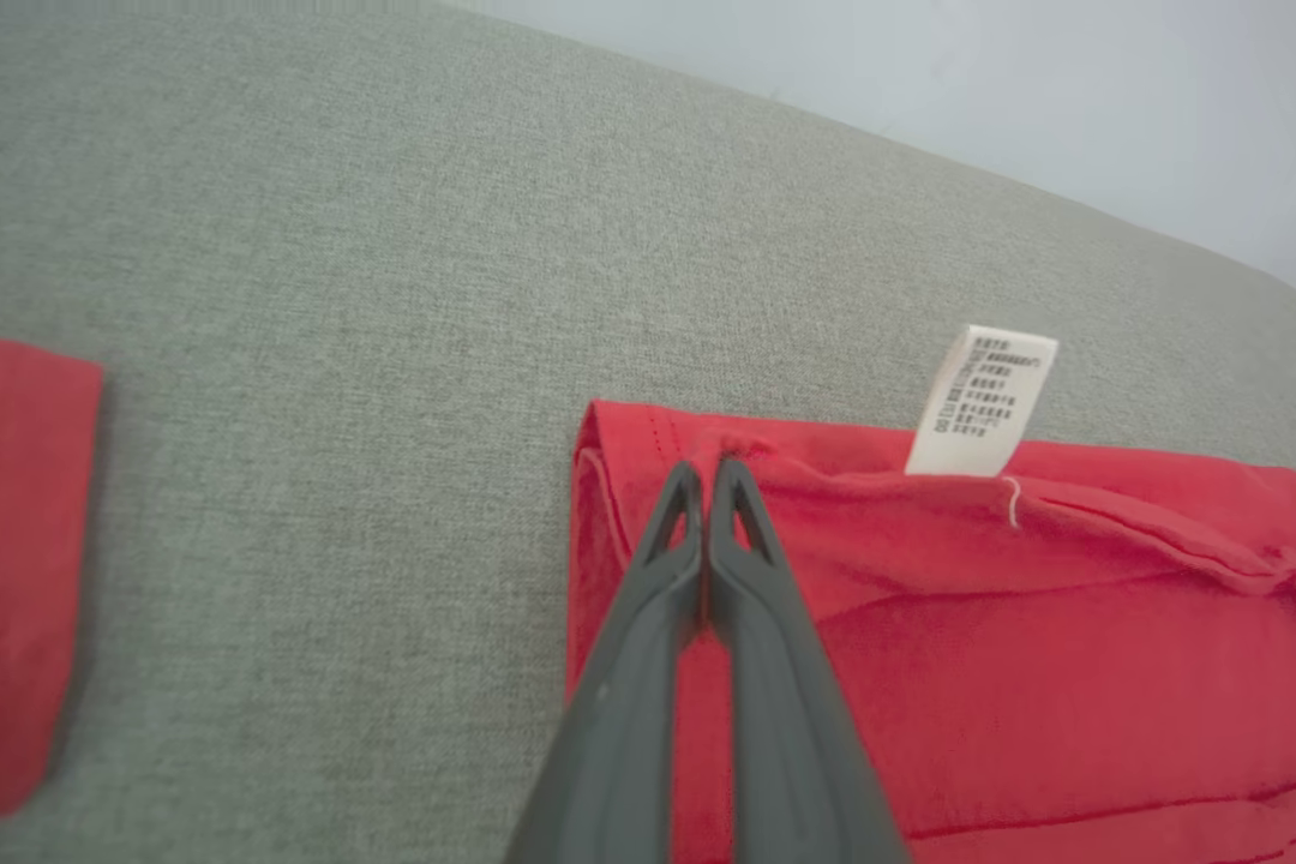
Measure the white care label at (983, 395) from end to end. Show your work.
Physical span ≈ 3.1 cm
Opposite edges: (953, 474), (1009, 331)
Apparent span = √((1009 - 953)² + (474 - 331)²) = 154 px
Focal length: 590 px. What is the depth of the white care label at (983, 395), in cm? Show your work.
Depth = focal length · physical span / apparent span = 590 · 3.1 / 154 = 11.9 cm
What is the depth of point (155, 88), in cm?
17.0
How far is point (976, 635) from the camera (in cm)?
15.7
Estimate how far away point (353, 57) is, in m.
0.21
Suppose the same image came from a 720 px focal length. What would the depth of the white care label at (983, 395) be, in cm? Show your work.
Depth = focal length · physical span / apparent span = 720 · 3.1 / 154 = 14.5 cm
